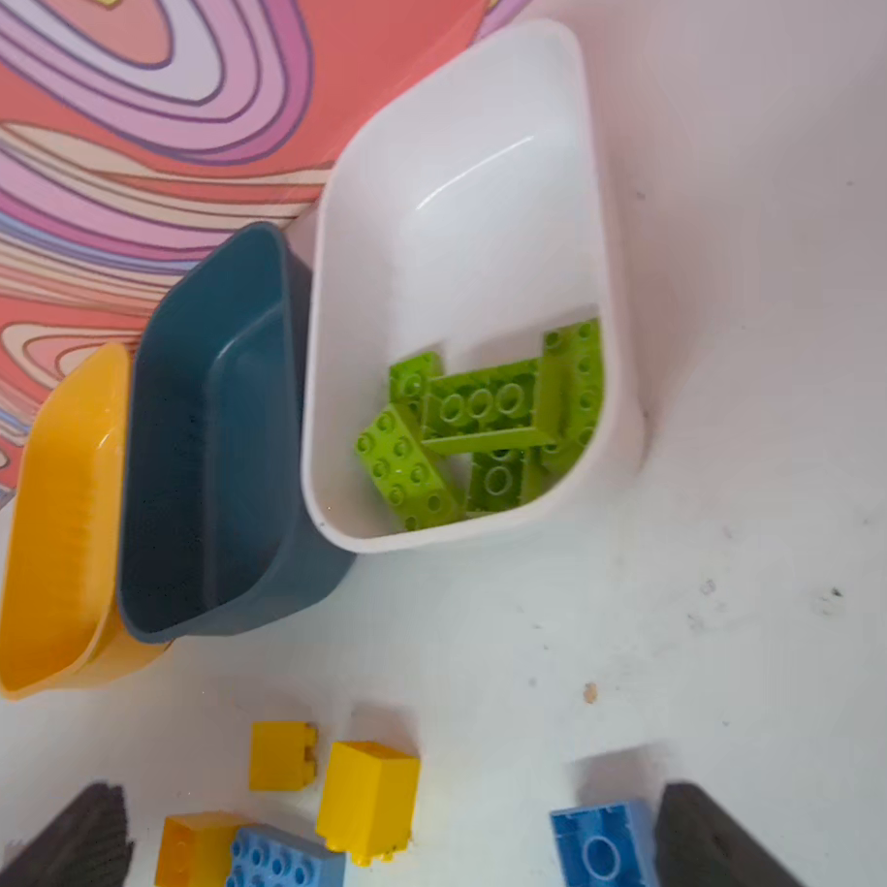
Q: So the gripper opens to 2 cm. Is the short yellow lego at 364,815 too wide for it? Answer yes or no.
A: yes
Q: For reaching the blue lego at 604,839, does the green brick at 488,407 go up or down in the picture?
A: down
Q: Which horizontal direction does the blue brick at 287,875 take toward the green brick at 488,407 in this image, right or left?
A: right
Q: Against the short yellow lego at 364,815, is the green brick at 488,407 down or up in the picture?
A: up
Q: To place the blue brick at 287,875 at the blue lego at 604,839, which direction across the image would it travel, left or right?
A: right
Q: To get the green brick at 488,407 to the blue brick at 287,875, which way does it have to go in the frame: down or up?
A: down
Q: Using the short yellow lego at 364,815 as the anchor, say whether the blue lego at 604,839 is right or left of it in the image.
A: right
